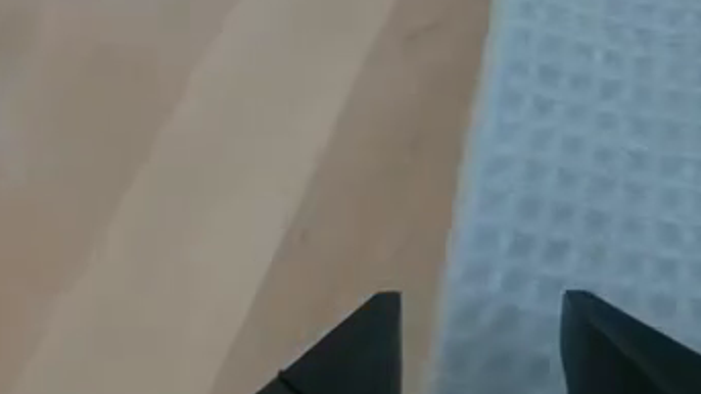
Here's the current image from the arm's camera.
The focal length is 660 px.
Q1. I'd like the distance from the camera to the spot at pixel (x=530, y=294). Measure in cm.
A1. Roughly 13.1 centimetres.

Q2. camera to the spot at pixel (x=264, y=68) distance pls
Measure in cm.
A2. 19.0 centimetres, roughly.

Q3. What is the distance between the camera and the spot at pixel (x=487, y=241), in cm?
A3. It's about 13.8 centimetres away.

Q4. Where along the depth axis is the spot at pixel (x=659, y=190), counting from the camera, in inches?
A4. The camera is 5.3 inches from the spot at pixel (x=659, y=190).

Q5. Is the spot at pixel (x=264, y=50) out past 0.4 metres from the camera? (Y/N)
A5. N

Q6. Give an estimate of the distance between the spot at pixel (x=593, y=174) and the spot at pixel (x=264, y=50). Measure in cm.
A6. Roughly 10.1 centimetres in a straight line.

